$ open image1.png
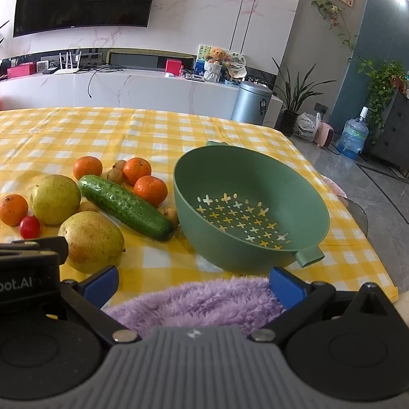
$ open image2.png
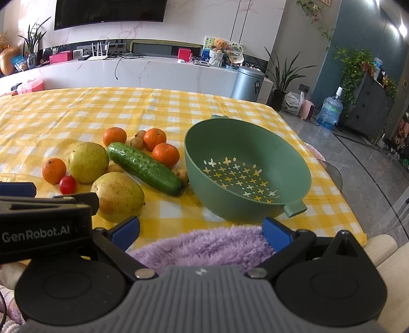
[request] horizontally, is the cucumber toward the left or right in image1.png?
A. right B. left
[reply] B
